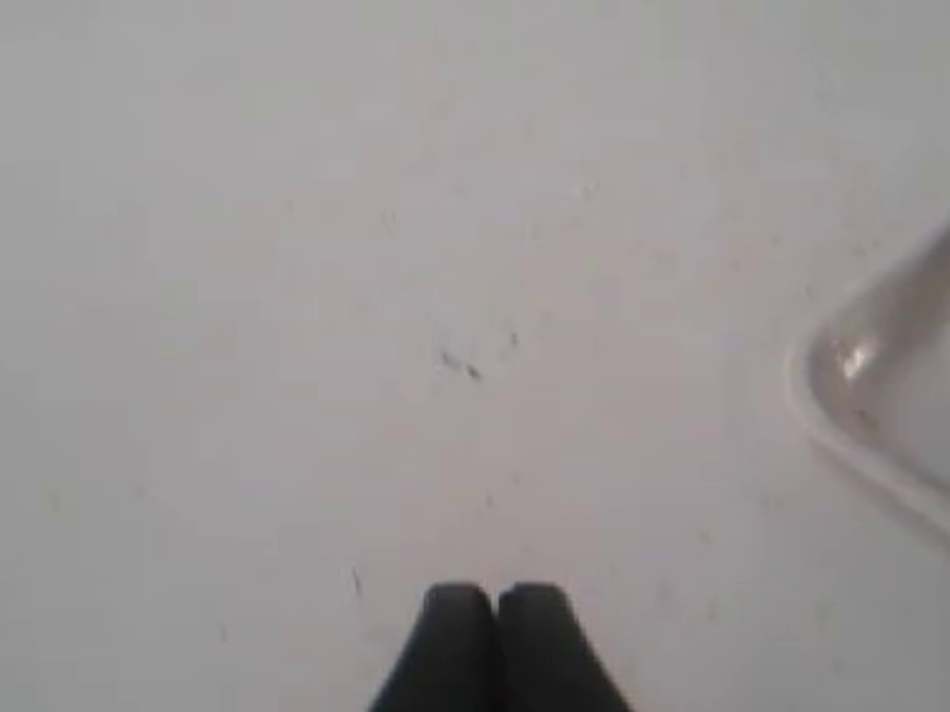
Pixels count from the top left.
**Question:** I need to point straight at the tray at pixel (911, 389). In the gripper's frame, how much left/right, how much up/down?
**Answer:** right 10.8 cm / down 4.9 cm

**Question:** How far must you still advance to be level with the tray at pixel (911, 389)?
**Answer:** 18.9 cm

